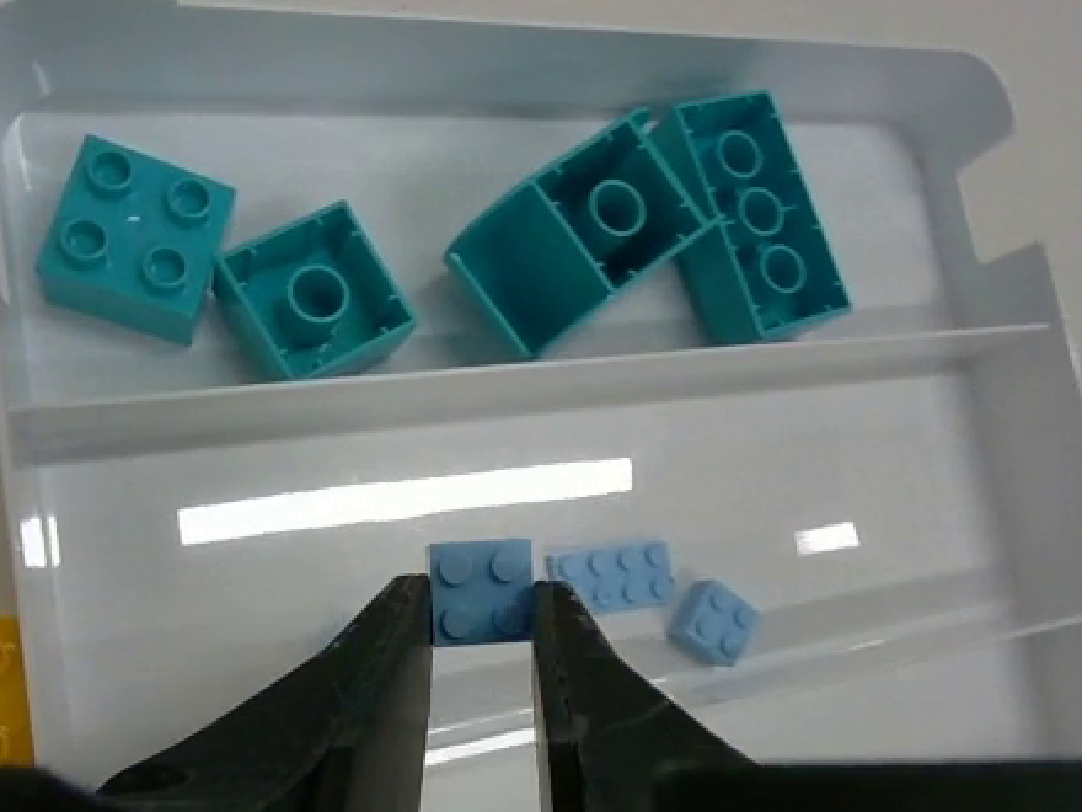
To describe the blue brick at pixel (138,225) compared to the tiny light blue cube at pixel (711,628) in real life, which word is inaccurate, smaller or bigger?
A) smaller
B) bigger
A
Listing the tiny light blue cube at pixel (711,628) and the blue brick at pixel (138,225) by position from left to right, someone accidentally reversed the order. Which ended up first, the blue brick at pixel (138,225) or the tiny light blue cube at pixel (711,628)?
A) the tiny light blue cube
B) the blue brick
A
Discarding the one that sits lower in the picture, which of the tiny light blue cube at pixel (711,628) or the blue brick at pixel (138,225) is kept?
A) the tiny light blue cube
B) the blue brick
B
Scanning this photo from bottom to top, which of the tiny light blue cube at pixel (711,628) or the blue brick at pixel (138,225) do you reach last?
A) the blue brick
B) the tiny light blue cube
A
